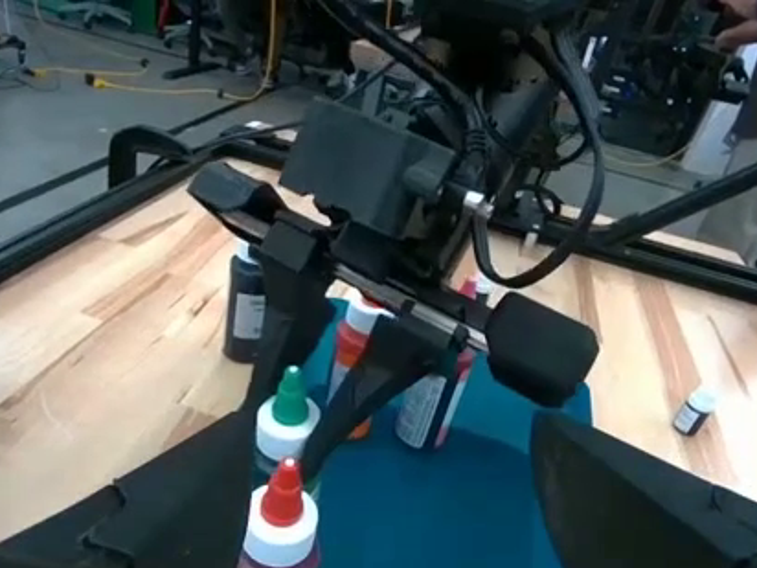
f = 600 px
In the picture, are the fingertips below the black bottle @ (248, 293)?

Yes.

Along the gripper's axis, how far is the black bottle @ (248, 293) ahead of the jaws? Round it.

Roughly 30 centimeters.

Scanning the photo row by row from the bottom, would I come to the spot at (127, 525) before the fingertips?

Yes.

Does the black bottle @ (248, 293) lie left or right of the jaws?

Left.

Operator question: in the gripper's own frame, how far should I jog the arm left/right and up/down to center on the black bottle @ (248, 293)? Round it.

Left by 8 centimeters, then down by 6 centimeters.

